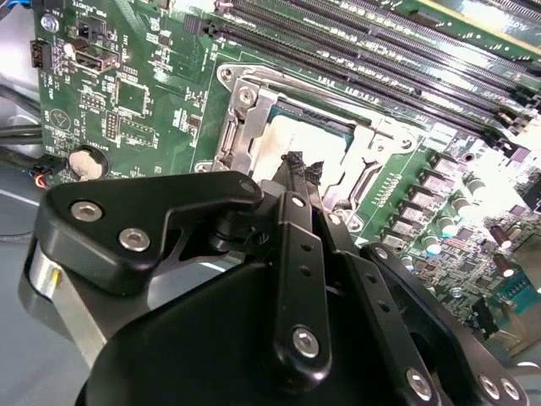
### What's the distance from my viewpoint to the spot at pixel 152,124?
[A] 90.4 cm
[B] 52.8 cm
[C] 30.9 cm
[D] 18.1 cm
D

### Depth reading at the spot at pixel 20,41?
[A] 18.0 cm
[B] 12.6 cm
A

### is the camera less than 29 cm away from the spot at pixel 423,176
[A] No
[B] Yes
B

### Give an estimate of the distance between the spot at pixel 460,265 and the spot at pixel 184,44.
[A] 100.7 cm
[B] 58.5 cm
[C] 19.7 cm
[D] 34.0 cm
C

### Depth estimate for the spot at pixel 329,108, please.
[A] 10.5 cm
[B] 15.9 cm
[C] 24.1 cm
B

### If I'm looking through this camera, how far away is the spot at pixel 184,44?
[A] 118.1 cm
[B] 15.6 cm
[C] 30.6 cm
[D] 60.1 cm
B

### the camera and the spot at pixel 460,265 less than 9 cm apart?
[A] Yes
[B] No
B

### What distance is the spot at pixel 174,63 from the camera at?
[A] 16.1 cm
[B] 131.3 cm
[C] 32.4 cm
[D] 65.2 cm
A

